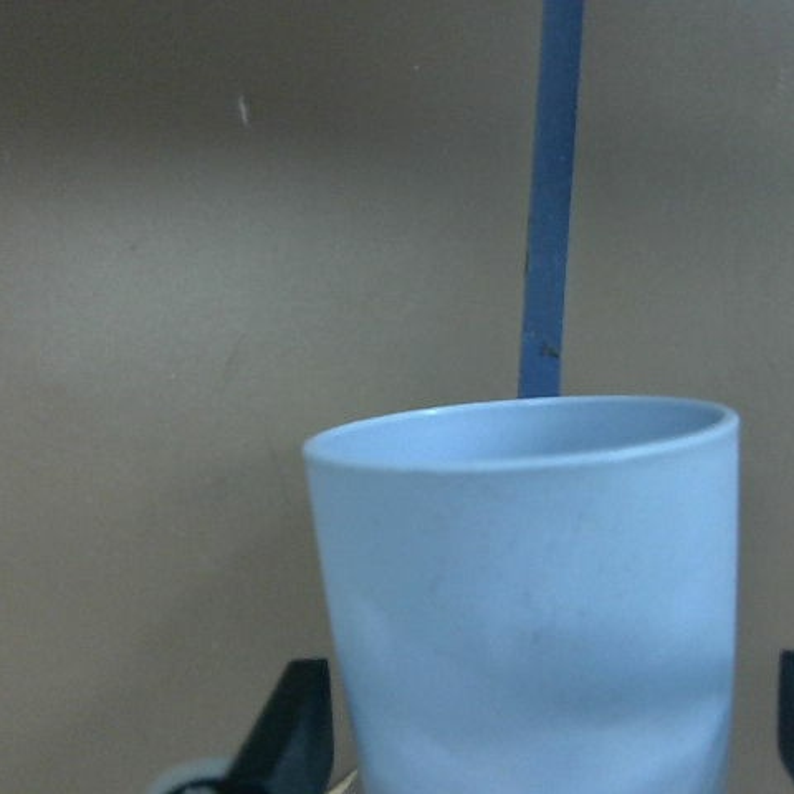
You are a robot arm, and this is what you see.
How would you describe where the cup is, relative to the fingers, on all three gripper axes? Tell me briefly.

Estimate: 0.2 inches left, 1.5 inches up and 1.4 inches back.

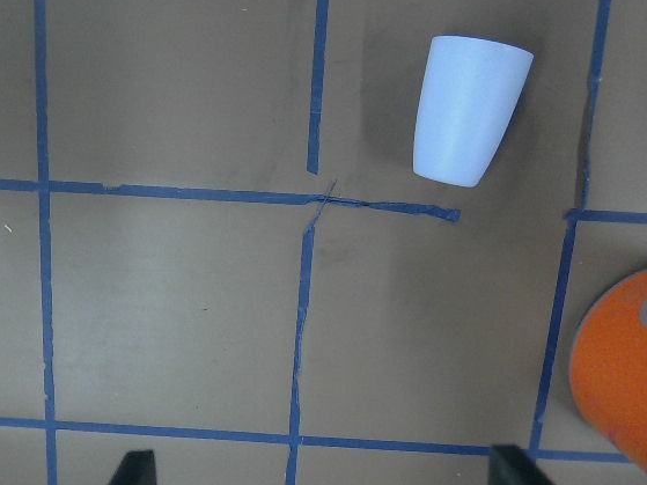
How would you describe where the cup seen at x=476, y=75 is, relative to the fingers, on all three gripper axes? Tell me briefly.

Estimate: 5.2 inches right, 6.8 inches up and 10.2 inches forward.

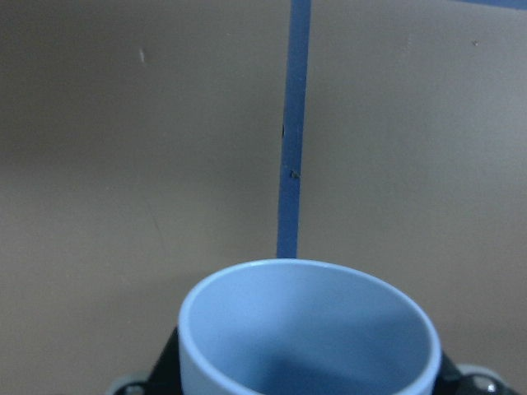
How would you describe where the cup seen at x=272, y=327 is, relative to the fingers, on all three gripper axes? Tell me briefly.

Estimate: 0.4 inches left, 0.3 inches up and 0.4 inches back.

